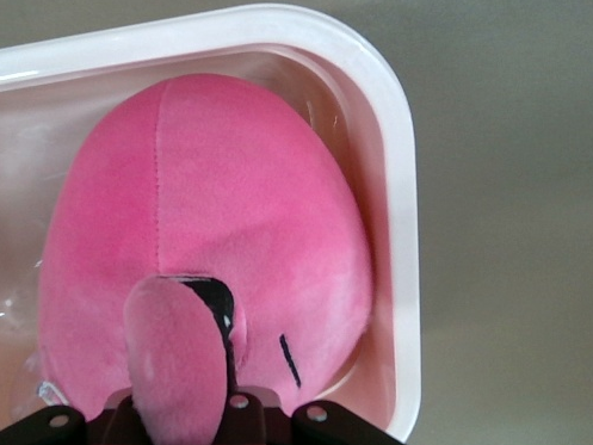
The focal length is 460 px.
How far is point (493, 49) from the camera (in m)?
0.297
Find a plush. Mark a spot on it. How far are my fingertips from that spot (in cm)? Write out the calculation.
Where the fingertips would meet: pixel (199, 365), depth ~ 16.4 cm
Plush: pixel (201, 180), depth ~ 18.0 cm
Ahead = object depth - fingertip depth = 18.0 - 16.4 = 1.6 cm
Right of the fingertips ~ 0.0 cm
Down from the fingertips ~ -6.6 cm
Straight-line distance = sqrt(ahead**2 + right**2 + down**2) = sqrt(1.6**2 + 0.0**2 + (-6.6)**2) = 6.8 cm
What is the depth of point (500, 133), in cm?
31.5
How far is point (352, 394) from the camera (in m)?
0.229
